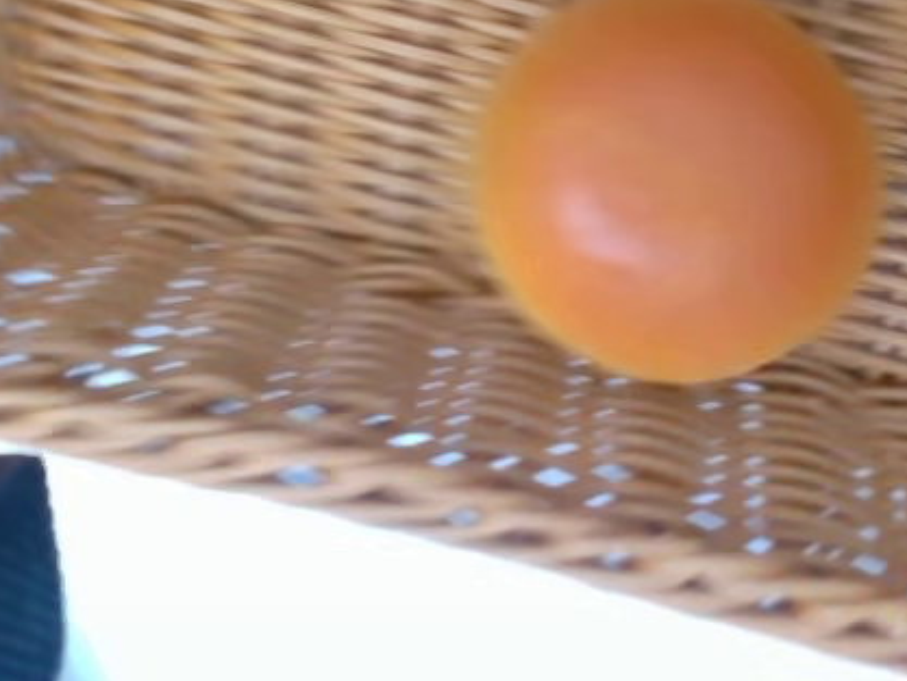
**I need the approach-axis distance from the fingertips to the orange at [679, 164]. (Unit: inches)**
3.9 inches

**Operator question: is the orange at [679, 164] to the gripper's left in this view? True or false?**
false

